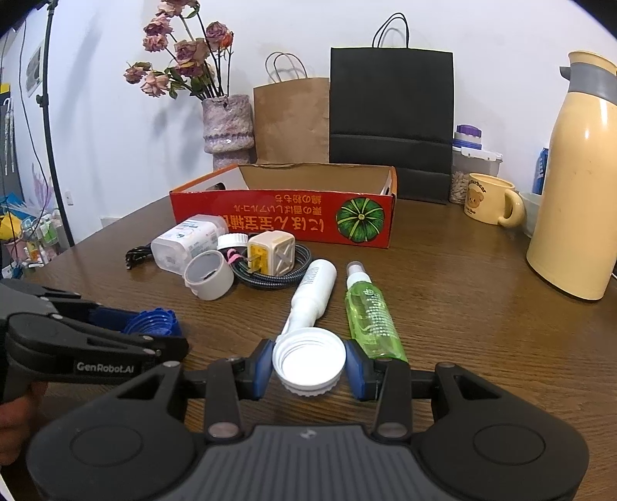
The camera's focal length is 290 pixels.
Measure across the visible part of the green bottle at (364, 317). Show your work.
True span ≈ 3.1 cm
Edge pixels: (349, 323), (387, 308)
Apparent span = √((387 − 349)² + (323 − 308)²) = 41 px
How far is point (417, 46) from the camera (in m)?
0.47
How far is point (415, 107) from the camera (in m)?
0.47
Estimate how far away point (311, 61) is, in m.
0.58
